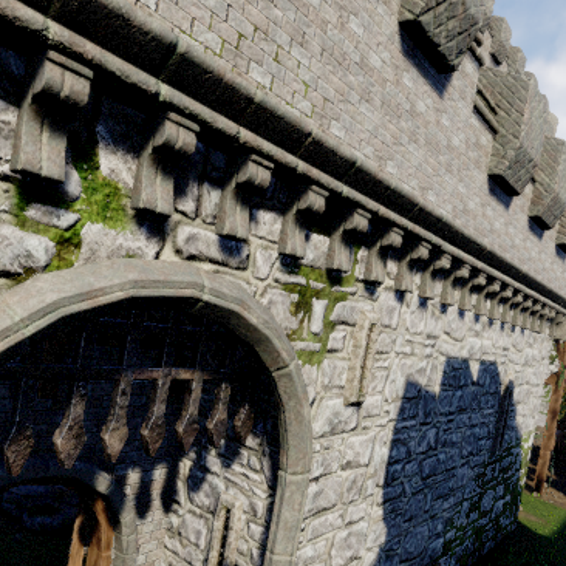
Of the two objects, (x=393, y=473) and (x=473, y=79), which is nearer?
(x=473, y=79)

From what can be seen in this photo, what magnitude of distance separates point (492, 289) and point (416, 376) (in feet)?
10.5

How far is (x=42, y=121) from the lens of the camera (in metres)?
3.90

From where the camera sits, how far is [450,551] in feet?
40.0

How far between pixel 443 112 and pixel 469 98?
102 centimetres

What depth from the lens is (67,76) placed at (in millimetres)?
3787

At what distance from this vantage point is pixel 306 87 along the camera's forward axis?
5.48m

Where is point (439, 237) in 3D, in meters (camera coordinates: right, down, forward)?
(2.76, -0.76, 8.61)

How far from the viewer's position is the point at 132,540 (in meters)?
7.61

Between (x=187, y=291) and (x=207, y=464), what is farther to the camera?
(x=207, y=464)

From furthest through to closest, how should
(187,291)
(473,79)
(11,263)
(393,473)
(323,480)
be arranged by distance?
(393,473)
(473,79)
(323,480)
(187,291)
(11,263)

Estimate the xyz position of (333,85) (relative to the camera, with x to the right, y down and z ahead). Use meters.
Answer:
(0.59, -2.19, 5.80)

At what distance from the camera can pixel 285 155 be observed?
5.43m

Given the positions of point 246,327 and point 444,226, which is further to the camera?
point 444,226

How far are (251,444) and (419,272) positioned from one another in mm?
4344

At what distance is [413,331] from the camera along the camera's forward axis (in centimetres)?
914

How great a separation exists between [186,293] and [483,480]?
1227 cm

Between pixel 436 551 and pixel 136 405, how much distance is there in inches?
335

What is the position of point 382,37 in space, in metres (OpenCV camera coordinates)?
(1.26, -3.02, 6.43)

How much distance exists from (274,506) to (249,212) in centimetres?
403

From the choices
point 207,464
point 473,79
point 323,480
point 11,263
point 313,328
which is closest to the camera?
point 11,263

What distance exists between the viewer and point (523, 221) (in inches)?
458

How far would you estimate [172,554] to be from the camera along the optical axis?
822 cm
